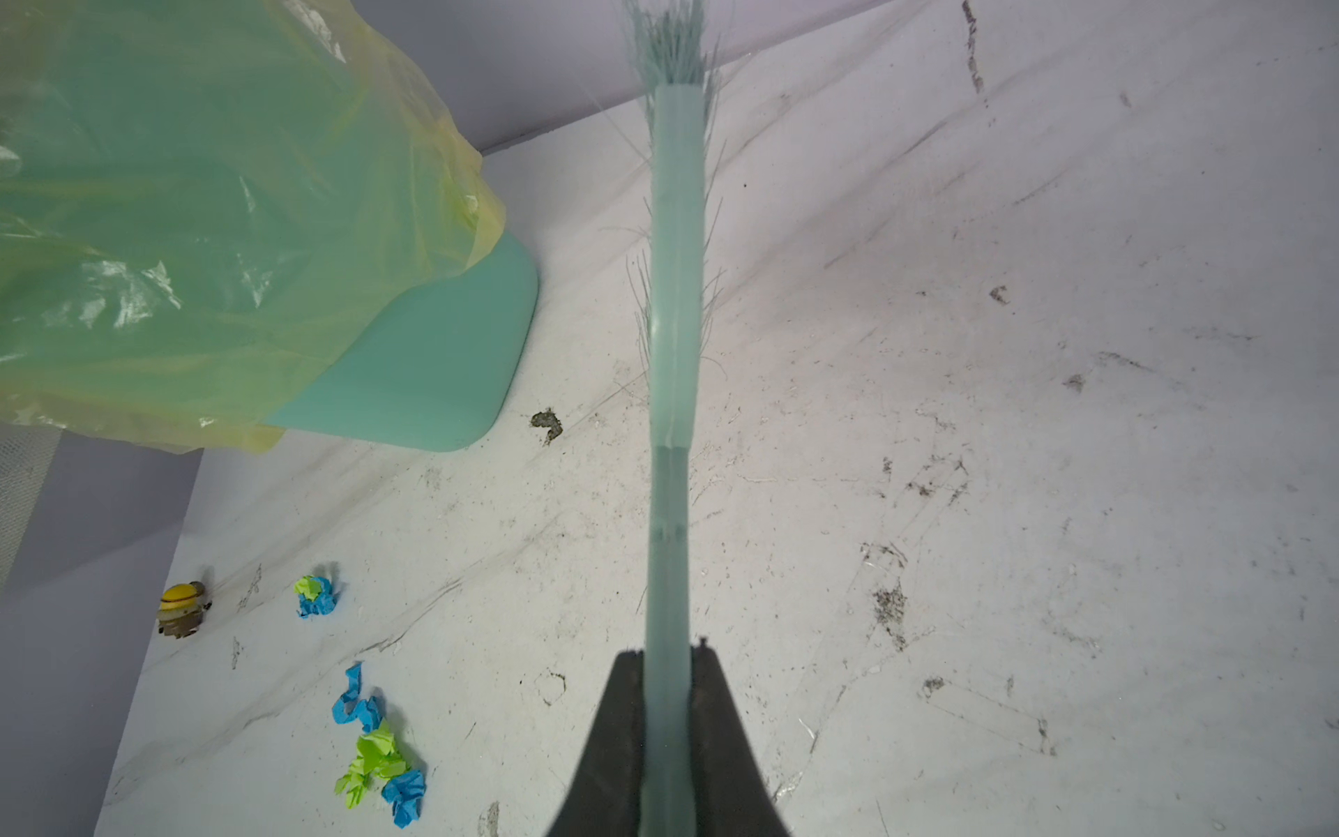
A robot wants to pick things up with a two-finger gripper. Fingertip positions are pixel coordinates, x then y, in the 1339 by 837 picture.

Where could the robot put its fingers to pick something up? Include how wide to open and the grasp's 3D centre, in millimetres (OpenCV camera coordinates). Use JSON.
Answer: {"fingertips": [[316, 626], [326, 563]], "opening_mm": 50, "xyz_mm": [-302, 158, 418]}

